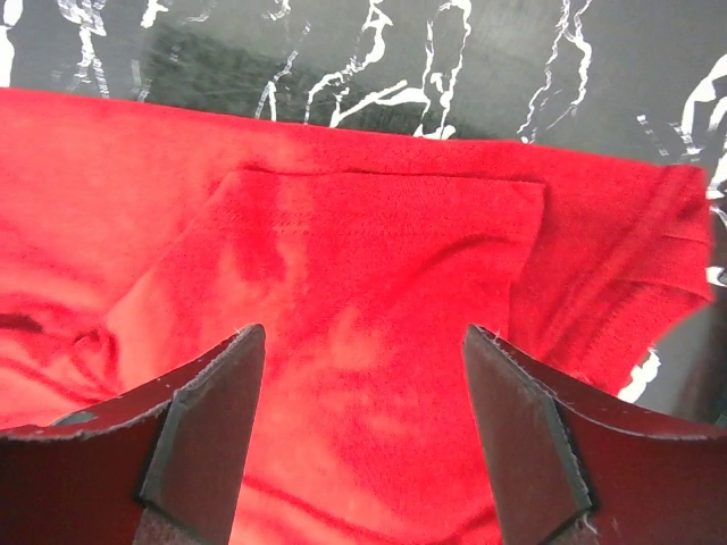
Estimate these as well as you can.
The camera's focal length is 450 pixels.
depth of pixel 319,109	8 in
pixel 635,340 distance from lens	7 in
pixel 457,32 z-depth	7 in
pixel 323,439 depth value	8 in
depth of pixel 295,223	8 in
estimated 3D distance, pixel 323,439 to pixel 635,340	6 in
